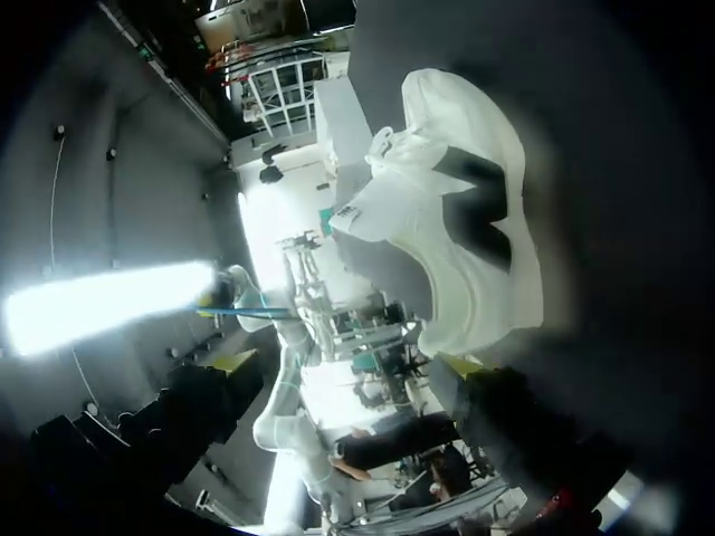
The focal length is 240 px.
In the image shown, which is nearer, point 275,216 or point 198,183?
point 198,183

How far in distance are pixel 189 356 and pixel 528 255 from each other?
3.24 m

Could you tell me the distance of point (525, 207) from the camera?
0.16 meters

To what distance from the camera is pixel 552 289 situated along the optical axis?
14.7cm

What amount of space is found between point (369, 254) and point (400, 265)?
0.45 metres

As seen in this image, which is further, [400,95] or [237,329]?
[237,329]

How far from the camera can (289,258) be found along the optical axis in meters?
1.93

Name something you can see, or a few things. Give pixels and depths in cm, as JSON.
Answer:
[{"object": "shoe", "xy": [458, 235], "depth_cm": 16.0}]

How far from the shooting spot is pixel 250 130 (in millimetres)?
4292

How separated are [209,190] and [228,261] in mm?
1585

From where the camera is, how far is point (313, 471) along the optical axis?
56.3 centimetres

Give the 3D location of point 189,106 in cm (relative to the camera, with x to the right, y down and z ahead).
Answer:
(-278.4, -285.6, 262.3)

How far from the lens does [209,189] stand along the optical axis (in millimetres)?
4099

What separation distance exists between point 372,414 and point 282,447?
4673 mm

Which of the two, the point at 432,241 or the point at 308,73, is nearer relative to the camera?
the point at 432,241

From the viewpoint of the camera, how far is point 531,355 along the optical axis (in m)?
0.18

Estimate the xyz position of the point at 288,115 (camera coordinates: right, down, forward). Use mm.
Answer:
(-1230, -3144, 3916)

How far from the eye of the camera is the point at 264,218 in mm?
4587
